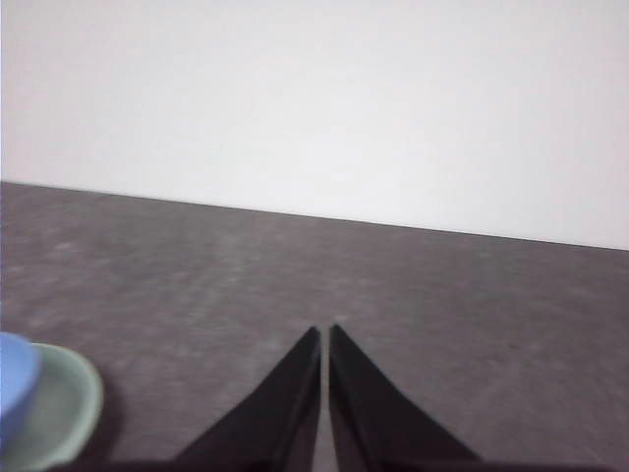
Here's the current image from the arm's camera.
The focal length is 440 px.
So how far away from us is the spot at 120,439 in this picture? 13.8 inches from the camera.
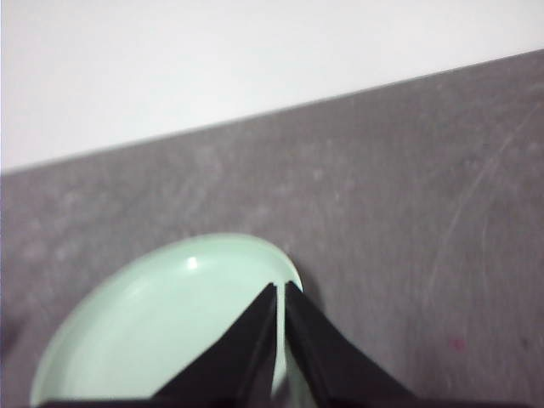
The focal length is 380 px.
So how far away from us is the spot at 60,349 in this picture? 11.6 inches from the camera.
